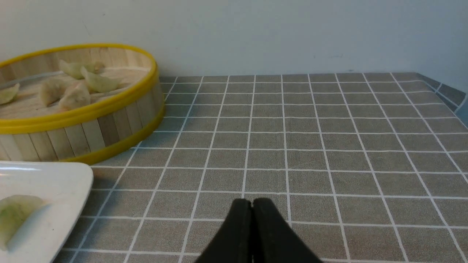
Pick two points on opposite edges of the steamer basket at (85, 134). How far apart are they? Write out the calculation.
Actual size ~ 22.4 cm
Edges: (8, 103), (163, 103)
Size in pixels = 163 - 8 = 155 px
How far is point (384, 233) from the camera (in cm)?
29.4
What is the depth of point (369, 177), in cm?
35.7
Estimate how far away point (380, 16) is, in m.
0.537
